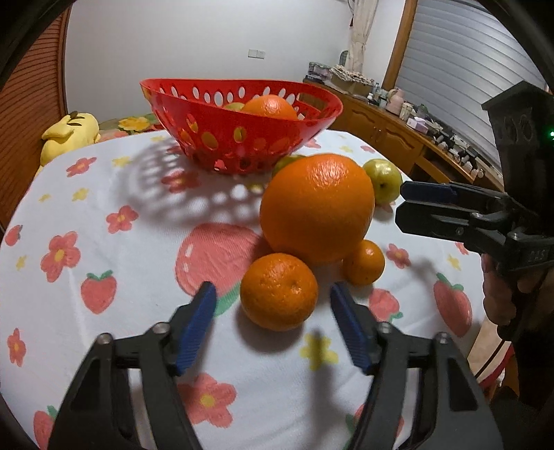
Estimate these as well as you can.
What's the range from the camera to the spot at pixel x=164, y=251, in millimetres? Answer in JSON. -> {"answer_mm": 148}
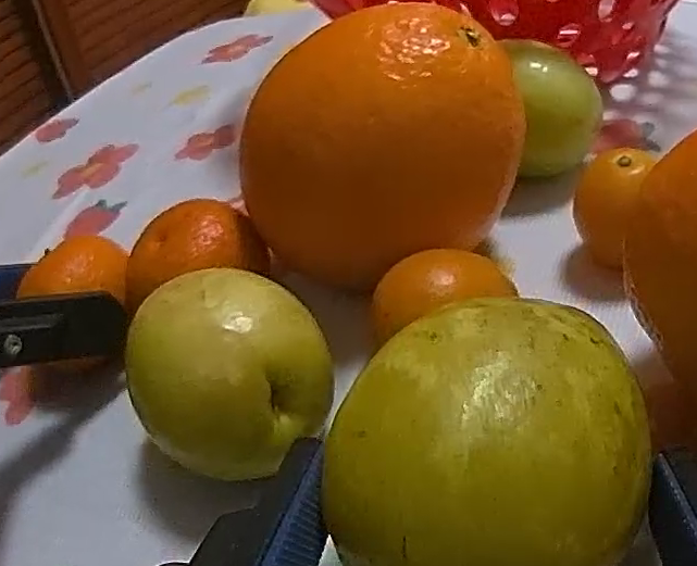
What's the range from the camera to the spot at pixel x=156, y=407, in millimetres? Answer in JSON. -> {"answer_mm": 141}
